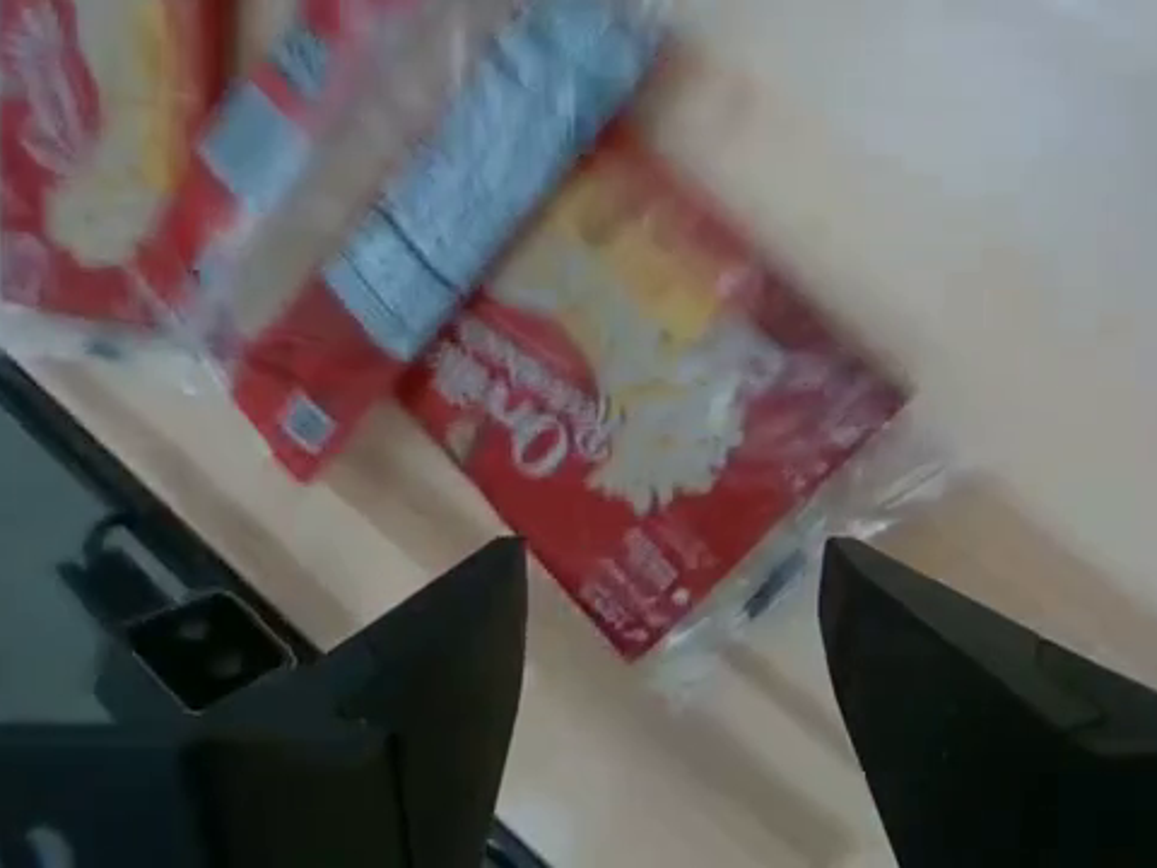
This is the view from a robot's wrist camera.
The real-world width of the red packet @ [639, 394] is close to 10.8 cm.
The depth of the red packet @ [639, 394] is 21.9 cm.
